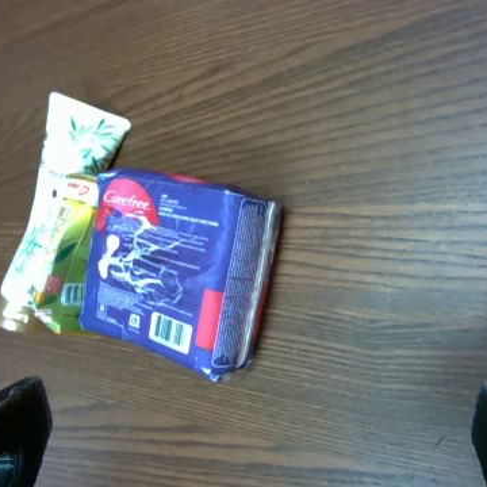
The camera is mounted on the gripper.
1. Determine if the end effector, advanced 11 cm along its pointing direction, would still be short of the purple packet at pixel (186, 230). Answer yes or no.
Yes
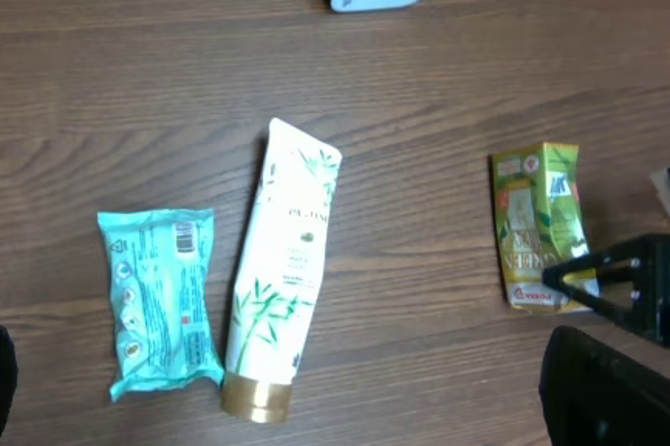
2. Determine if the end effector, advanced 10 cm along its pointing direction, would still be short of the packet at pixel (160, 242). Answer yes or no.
Yes
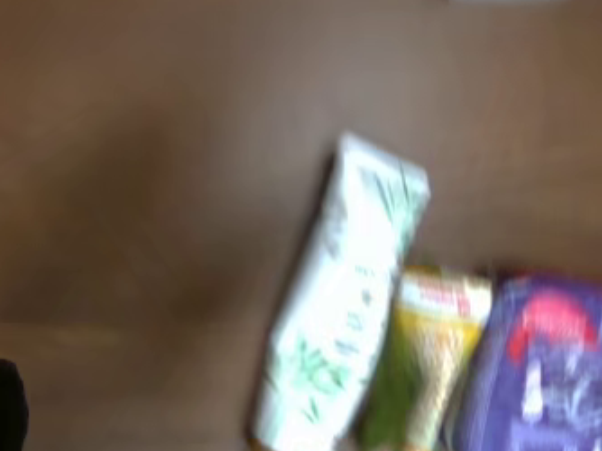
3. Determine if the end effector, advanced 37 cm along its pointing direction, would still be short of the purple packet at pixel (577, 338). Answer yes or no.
No
